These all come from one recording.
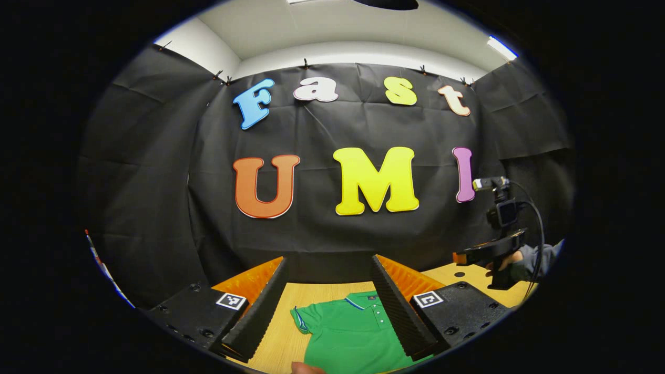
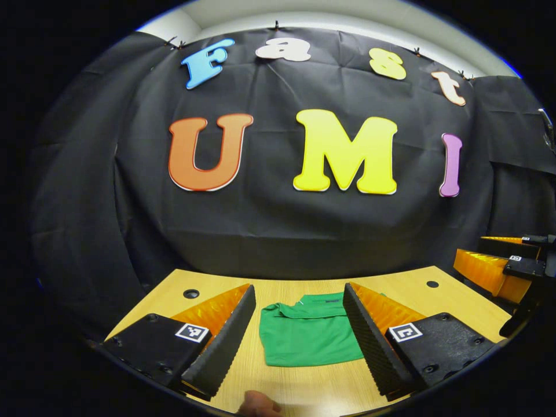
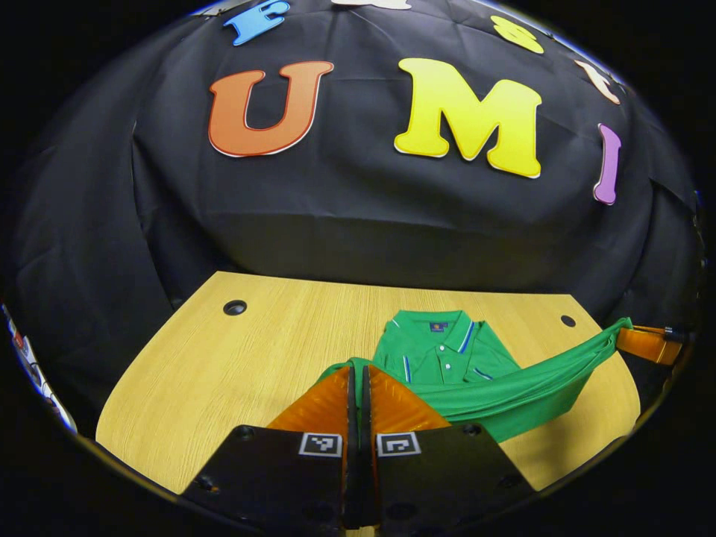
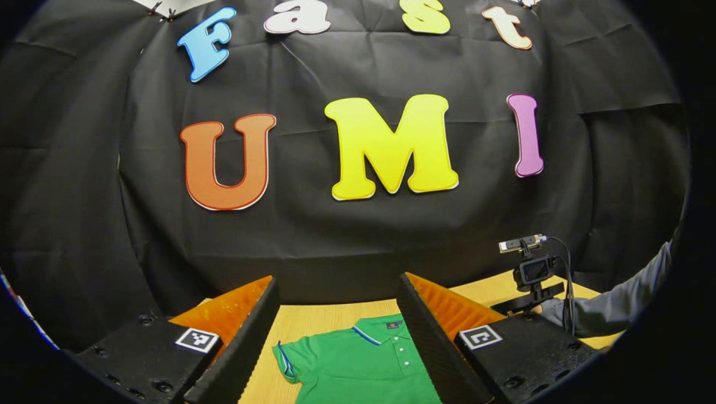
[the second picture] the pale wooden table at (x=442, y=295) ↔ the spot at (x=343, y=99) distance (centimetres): 80.8
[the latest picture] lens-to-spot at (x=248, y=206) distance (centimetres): 59.4
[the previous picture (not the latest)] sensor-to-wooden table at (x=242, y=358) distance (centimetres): 32.7
